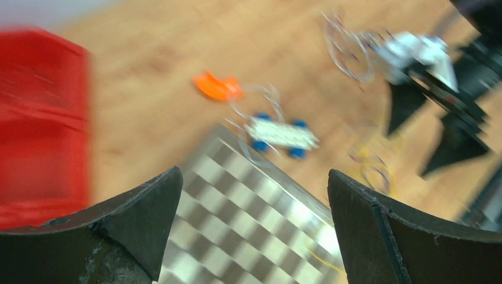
In this gripper-camera shot, is the red bin at (41, 125) positioned more than 20 centimeters from the fingertips, measured point to point? Answer yes or no.
=> Yes.
Which way must the chessboard at (248, 207) move to reach the red bin at (41, 125), left or right?
=> Left.
Which lateral side of the fingertips, as seen in the photo, is the white-and-blue wheeled block at (281, 134) on?
=> Right.
The chessboard at (248, 207) won't move. To reach it, does the red bin at (41, 125) go up or down in the image?
=> Down.
To get the chessboard at (248, 207) to the white-and-blue wheeled block at (281, 134), which way does it have to go in the frame: down or up?
=> Up.
